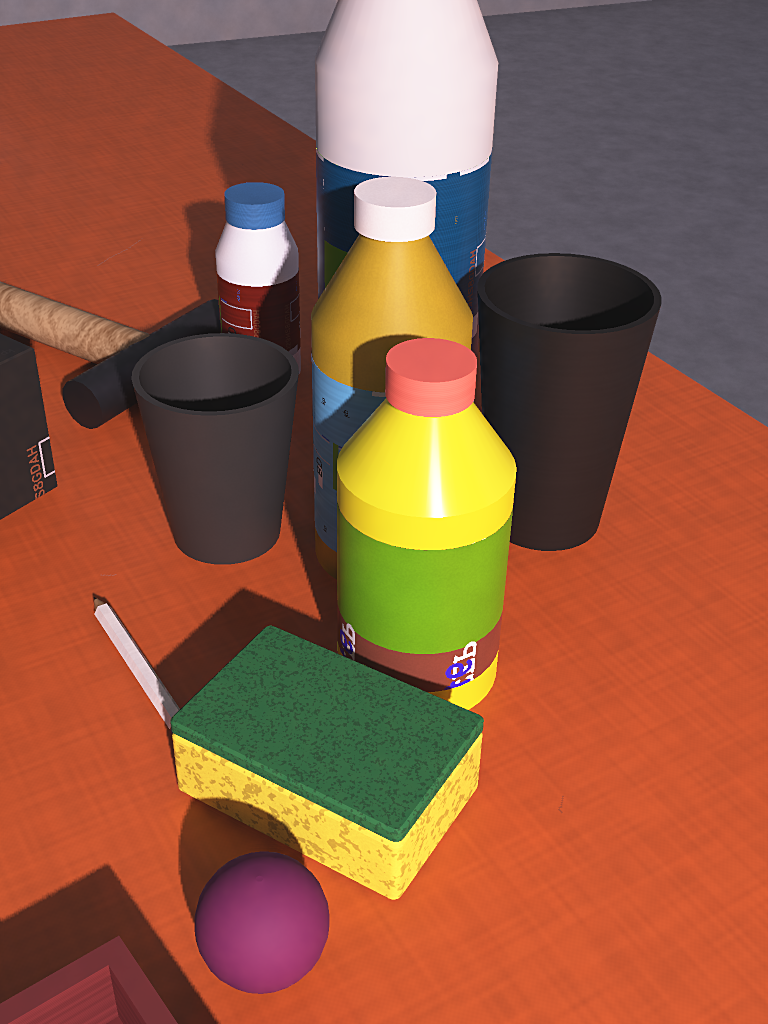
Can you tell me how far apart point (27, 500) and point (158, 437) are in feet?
0.341

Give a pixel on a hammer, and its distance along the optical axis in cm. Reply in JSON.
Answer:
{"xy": [95, 346], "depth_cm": 64.7}

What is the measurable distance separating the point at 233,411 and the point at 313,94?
320.1cm

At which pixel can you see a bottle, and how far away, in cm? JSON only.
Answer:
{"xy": [259, 268], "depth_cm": 60.8}

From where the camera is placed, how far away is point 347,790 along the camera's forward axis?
0.380m

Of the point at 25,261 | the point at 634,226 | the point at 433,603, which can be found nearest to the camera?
the point at 433,603

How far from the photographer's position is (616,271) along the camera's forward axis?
514mm

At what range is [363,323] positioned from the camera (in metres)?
0.446

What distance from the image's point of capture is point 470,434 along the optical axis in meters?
0.401

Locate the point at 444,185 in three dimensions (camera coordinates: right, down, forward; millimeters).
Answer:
(25, -134, 498)

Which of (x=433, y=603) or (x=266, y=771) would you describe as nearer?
(x=266, y=771)

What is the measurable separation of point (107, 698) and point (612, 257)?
7.525 feet

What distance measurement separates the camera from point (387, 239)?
437 millimetres

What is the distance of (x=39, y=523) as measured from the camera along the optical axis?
1.797 ft

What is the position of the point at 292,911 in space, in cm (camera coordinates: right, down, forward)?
(-2.6, 11.3, 34.3)

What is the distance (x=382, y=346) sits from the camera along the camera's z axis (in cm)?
44.6

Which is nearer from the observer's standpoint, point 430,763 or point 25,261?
point 430,763

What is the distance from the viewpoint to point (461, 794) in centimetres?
41.0

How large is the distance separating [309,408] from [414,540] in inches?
9.58
